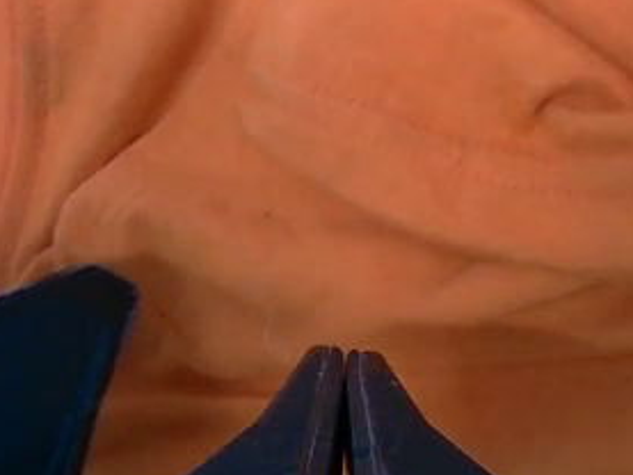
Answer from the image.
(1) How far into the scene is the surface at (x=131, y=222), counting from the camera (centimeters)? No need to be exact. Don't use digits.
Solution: Twenty centimetres
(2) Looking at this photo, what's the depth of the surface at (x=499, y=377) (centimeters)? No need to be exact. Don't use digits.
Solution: Eighteen centimetres
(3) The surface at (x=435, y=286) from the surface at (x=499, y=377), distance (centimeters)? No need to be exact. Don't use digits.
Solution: Two centimetres
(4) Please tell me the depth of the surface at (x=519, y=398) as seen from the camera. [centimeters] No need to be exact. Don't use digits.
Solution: Seventeen centimetres
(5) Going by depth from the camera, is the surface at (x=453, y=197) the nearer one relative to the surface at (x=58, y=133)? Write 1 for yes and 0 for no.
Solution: 1
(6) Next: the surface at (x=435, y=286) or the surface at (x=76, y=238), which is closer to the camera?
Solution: The surface at (x=435, y=286)
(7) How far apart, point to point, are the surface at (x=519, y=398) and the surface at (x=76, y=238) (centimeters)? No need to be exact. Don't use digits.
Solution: Eleven centimetres
